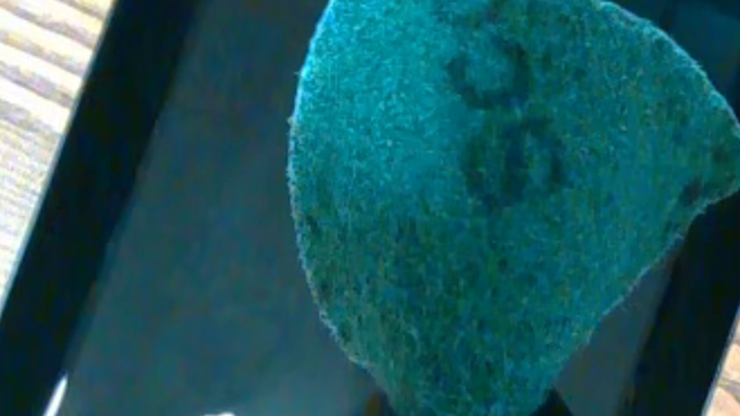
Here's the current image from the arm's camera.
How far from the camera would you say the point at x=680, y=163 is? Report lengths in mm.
Somewhere near 79 mm.
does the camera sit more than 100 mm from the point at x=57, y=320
Yes.
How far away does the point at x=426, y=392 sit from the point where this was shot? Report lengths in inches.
Approximately 2.9 in.
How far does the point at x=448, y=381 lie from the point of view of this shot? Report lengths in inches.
2.8 in or so.
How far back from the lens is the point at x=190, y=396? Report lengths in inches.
9.6 in from the camera.
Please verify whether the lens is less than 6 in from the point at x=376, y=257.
Yes.
